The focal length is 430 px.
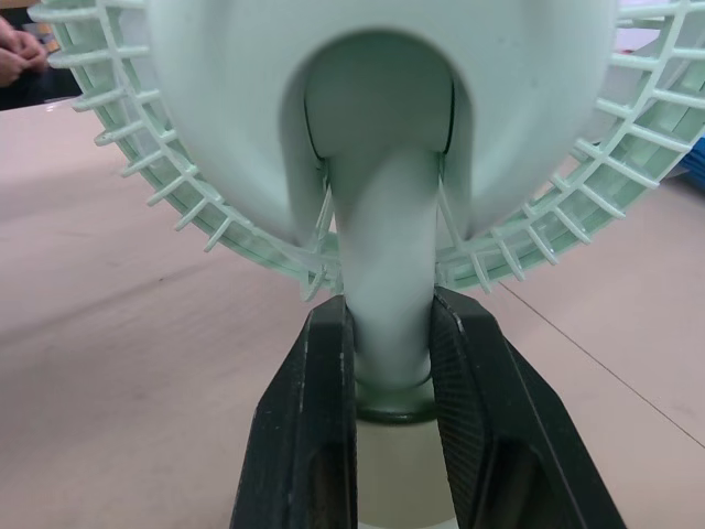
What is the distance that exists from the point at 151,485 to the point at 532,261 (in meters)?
0.170

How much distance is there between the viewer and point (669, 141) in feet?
0.269

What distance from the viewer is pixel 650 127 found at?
0.084 meters

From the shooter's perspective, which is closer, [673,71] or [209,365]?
[673,71]

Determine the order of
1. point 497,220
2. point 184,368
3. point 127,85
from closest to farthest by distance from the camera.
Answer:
1. point 497,220
2. point 127,85
3. point 184,368

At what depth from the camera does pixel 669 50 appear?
0.075 meters

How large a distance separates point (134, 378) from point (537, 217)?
0.204 metres

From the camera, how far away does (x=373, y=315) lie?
0.084 m

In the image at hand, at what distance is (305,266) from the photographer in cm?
10.7

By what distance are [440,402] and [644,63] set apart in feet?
0.238

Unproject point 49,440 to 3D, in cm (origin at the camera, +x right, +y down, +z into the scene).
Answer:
(-13.5, 7.5, 19.2)

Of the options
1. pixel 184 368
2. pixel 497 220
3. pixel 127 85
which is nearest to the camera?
pixel 497 220

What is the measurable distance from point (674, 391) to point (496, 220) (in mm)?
202

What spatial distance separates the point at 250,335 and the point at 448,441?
178 millimetres

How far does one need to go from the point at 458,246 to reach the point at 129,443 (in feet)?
0.563

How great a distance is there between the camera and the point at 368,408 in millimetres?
92

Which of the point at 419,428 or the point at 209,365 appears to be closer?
the point at 419,428

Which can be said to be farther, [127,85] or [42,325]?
[42,325]

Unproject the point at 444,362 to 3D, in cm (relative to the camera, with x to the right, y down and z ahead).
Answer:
(1.7, 1.6, 7.7)

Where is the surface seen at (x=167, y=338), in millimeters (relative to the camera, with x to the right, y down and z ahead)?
(-100, 37, 236)

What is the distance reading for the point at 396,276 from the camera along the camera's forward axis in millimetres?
78

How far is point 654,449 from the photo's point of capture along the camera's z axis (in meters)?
0.182

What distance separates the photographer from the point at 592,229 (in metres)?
0.095
